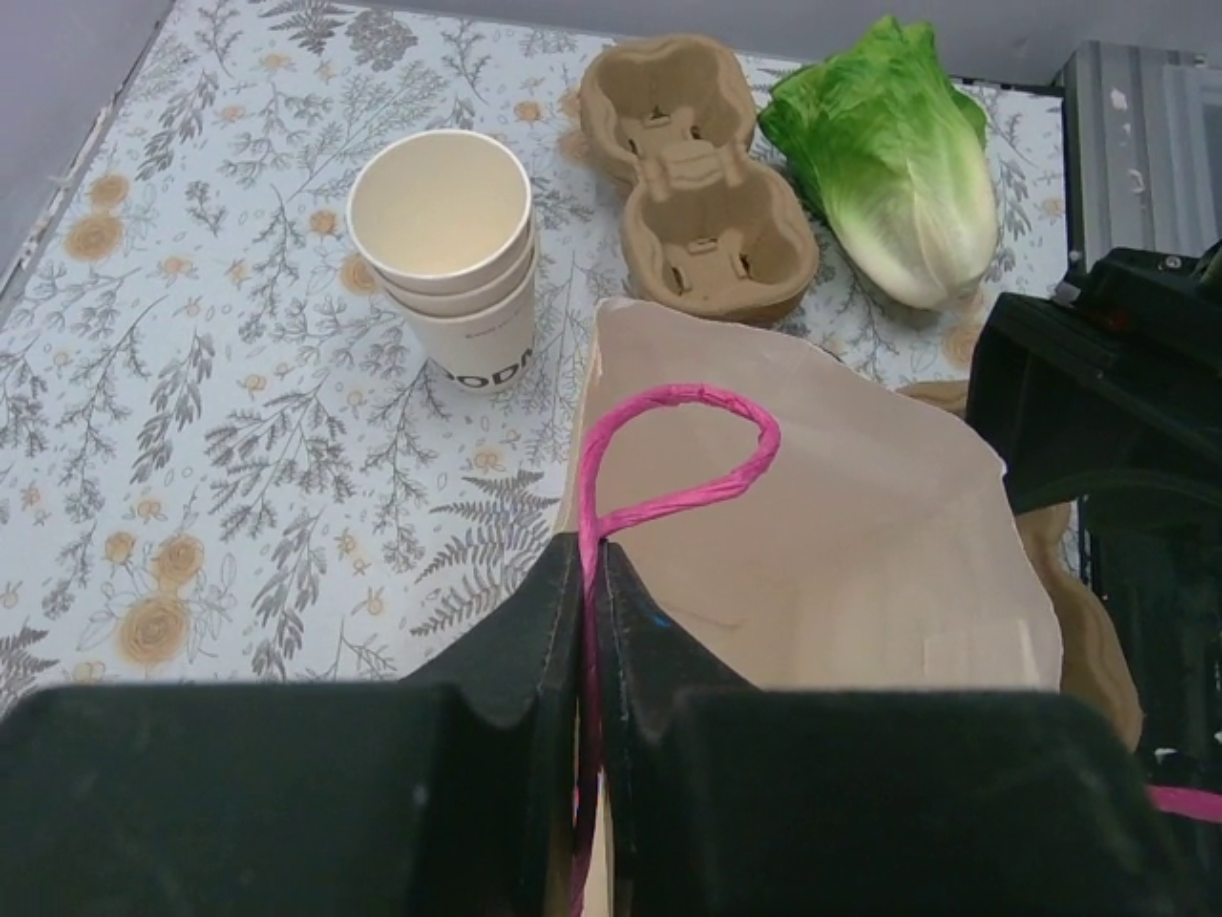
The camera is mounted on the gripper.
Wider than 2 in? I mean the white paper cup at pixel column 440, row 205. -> yes
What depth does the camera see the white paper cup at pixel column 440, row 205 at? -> approximately 374 mm
